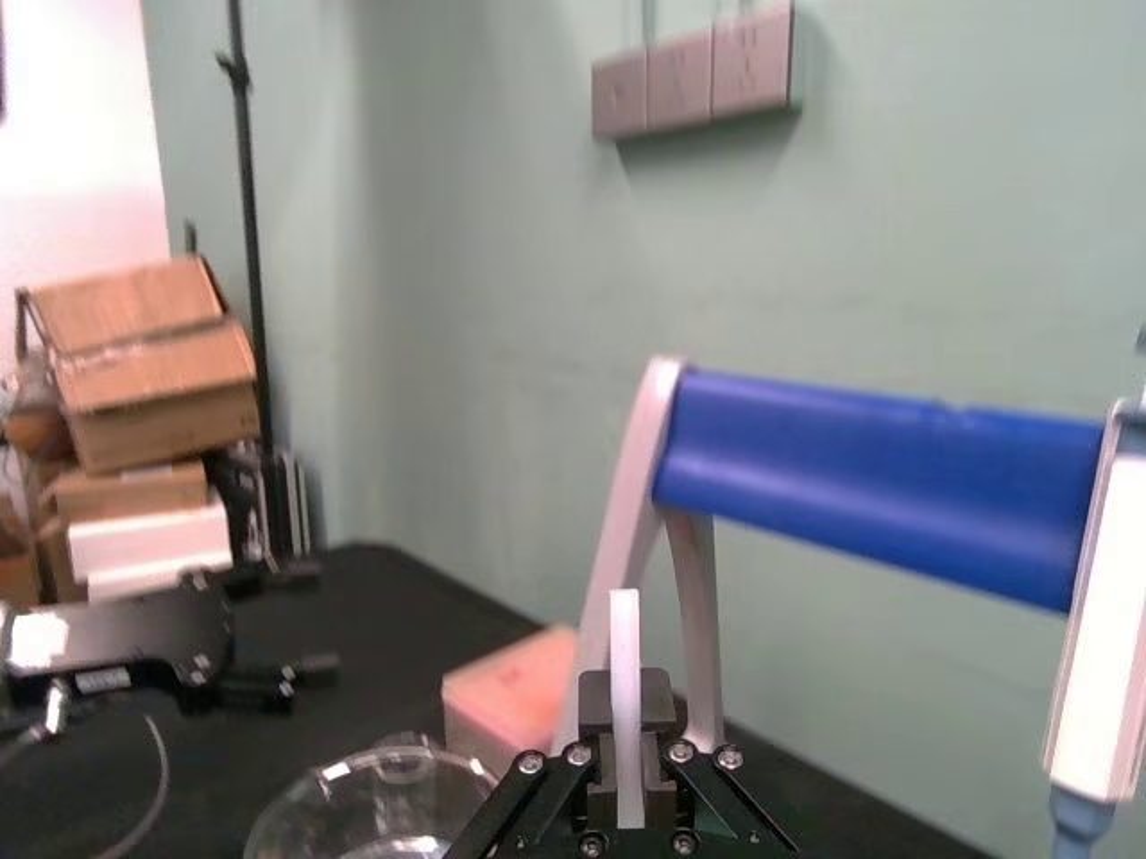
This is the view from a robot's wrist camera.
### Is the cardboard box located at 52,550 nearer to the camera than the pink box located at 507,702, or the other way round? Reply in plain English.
The pink box is nearer the lens.

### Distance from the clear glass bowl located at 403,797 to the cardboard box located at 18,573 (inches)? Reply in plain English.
They're about 86.6in apart.

